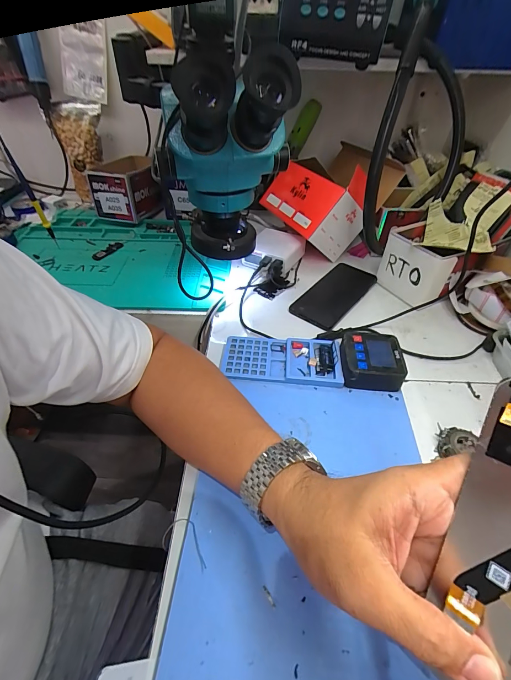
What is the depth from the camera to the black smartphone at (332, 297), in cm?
51.6
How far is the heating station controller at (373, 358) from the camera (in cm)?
39.9
